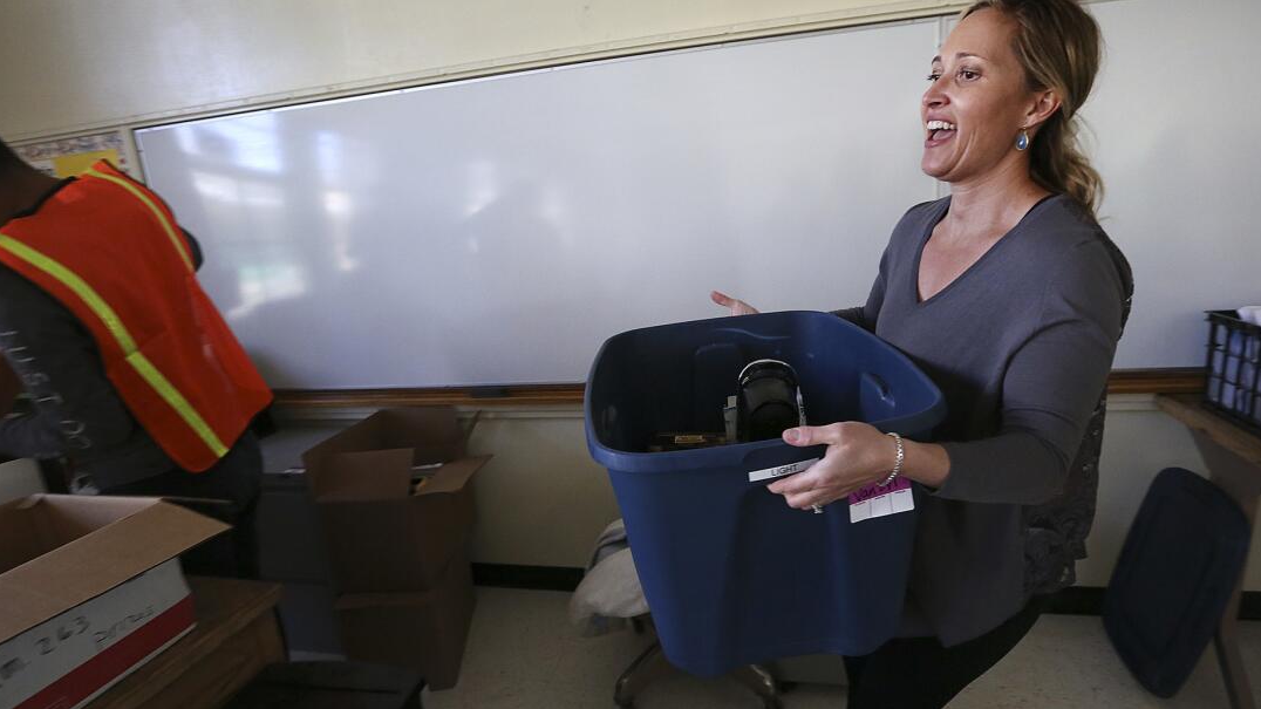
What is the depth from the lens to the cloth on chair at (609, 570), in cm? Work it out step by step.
Edges: (610, 523), (637, 620)
True size across the view ≈ 29.3 cm
Size in pixels = √((637 − 610)² + (620 − 523)²) = 101 px
Focal length ≈ 640 px
Depth = focal length × true size / size in pixels = 640 × 29.3 / 101 = 185.7 cm
